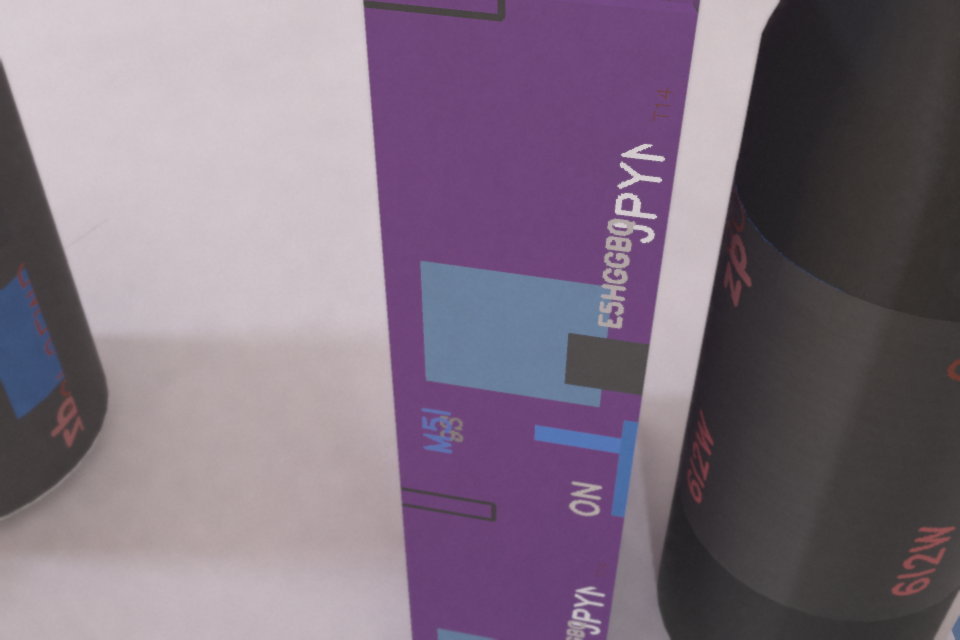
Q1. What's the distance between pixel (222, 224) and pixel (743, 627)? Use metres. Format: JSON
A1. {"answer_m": 0.213}

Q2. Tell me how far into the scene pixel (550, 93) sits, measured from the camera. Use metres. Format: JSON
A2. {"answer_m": 0.133}

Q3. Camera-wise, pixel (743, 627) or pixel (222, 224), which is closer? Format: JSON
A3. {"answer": "pixel (743, 627)"}

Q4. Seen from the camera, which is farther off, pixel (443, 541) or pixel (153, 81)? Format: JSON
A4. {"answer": "pixel (153, 81)"}

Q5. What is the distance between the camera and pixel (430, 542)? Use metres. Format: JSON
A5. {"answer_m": 0.200}

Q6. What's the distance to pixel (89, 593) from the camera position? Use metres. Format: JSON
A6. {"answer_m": 0.255}

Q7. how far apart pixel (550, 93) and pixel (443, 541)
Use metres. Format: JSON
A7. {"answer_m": 0.096}

